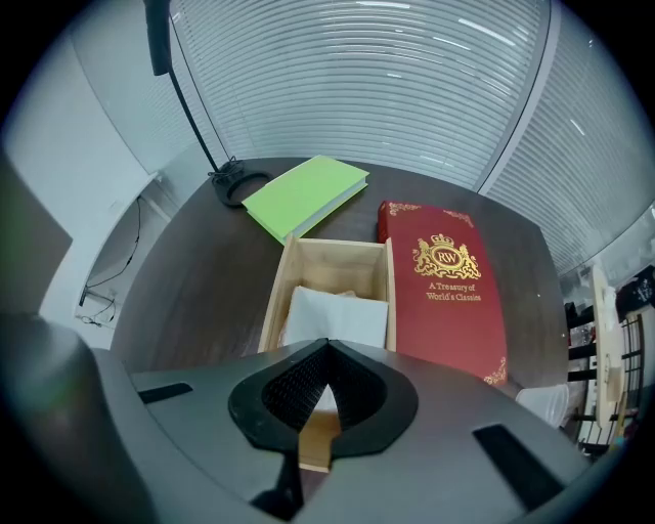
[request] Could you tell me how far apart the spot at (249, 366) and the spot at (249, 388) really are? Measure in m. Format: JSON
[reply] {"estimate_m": 0.017}
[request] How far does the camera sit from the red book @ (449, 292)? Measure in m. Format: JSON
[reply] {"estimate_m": 0.151}
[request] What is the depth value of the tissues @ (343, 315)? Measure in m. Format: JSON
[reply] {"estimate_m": 0.125}
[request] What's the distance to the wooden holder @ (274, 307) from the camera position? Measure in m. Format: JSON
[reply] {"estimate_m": 0.127}
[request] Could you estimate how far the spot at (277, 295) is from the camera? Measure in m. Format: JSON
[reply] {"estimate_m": 0.134}
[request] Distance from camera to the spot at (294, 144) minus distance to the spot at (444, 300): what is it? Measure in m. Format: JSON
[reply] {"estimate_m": 0.320}
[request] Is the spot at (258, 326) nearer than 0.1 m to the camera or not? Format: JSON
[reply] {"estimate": false}
